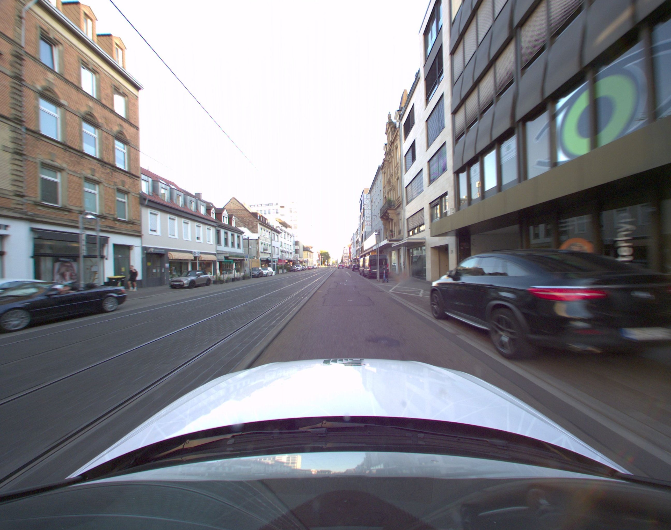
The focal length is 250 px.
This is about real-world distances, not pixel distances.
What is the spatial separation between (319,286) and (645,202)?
14.4m

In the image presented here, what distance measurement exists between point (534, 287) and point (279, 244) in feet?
219

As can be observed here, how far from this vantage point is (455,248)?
14.9 metres

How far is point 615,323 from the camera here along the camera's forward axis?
3007 millimetres

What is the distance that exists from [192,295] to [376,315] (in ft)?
39.5

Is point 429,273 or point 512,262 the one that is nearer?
point 512,262

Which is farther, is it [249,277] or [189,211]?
[249,277]

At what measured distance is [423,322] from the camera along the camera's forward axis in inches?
257

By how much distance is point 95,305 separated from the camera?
8.85m

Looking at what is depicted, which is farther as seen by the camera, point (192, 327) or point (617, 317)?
point (192, 327)

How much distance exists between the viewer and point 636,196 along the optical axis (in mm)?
6004

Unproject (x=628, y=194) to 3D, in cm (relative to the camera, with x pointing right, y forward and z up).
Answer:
(705, 614, 165)

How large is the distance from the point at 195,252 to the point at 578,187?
30593 millimetres

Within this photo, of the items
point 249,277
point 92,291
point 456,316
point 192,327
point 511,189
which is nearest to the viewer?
point 456,316

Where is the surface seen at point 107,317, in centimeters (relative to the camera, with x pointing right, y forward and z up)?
(-729, 788, -168)

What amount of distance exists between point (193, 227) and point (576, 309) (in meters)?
31.9

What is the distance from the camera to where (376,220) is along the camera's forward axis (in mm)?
45490

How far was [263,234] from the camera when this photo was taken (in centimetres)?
5357

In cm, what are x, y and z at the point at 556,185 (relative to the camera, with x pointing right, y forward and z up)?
(528, 613, 188)

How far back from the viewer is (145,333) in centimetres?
563

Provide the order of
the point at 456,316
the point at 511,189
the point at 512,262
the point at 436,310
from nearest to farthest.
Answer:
the point at 512,262 < the point at 456,316 < the point at 436,310 < the point at 511,189

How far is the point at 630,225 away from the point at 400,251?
76.9 ft

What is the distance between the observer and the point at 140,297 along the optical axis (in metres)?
14.9
